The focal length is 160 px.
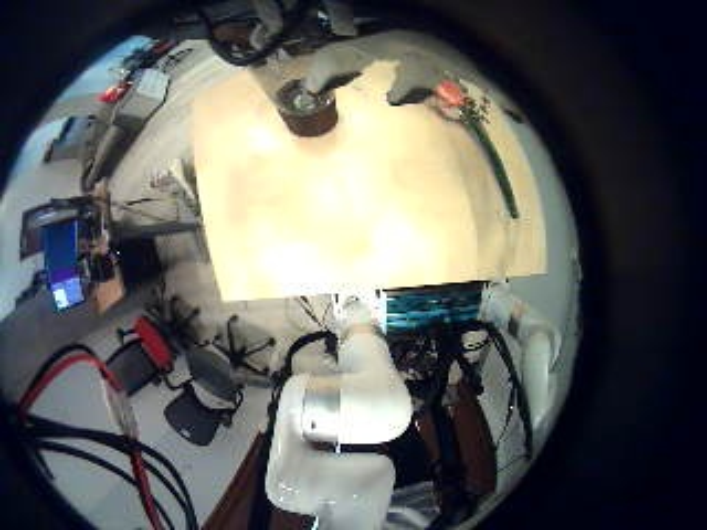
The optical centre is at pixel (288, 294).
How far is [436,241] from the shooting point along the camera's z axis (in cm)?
26.9

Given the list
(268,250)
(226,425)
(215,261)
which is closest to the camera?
(268,250)

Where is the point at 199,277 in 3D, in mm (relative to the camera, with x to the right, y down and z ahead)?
(-836, -158, 1443)

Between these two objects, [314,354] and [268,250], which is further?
[314,354]

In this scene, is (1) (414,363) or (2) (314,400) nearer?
(2) (314,400)

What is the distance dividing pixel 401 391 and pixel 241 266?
419mm

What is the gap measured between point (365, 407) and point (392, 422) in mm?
37

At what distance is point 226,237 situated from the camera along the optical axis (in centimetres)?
40.8

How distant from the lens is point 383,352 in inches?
8.96

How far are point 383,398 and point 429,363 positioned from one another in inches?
19.93

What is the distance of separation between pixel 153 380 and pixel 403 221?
1.998 metres

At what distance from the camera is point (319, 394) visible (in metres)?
0.173

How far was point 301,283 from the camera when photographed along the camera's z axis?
394mm

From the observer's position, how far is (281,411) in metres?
0.179

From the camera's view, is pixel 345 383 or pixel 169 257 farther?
pixel 169 257

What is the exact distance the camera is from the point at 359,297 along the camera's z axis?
0.397m

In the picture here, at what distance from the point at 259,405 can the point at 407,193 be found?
1.755 metres

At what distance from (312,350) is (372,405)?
48.97 inches

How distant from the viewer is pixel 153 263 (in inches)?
59.92

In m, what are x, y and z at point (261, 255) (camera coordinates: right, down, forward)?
(-0.066, -0.096, 0.398)

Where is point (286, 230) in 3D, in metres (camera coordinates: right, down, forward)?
(-0.005, -0.144, 0.361)

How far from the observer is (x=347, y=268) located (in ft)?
1.148

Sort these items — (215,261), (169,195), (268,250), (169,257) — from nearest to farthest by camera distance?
(268,250)
(215,261)
(169,195)
(169,257)
